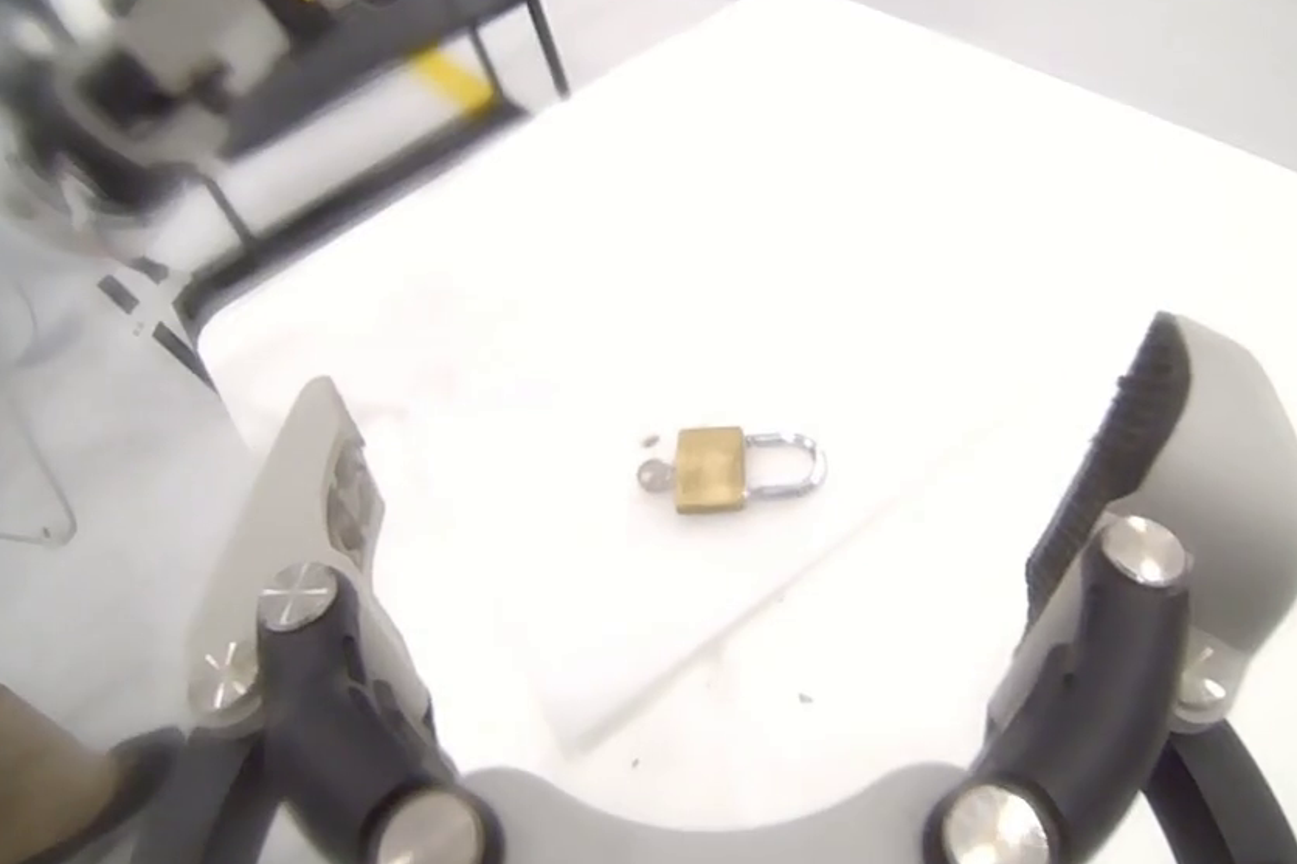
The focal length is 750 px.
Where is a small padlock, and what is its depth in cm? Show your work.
Position in the image: (706, 473)
Opposite edges: (636, 474), (824, 462)
Span in the image = sqrt((824 - 636)^2 + (474 - 462)^2) = 188 px
Actual span: about 9.7 cm
Distance from the camera = focal length * actual span / span in the image = 750 * 9.7 / 188 = 38.7 cm
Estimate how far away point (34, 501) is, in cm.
124.6
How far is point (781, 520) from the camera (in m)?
0.37
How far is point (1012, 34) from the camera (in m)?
1.68
